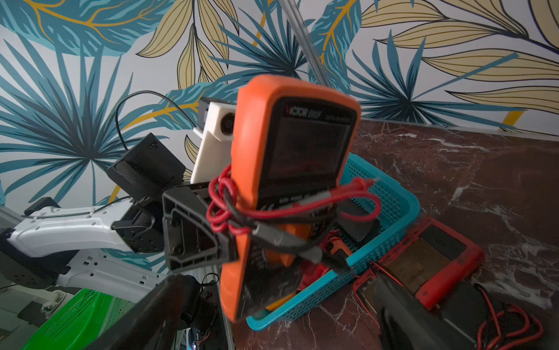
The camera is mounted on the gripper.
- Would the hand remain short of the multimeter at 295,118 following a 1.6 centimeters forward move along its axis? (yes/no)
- yes
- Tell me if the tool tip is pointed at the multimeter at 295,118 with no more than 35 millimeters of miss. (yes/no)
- no
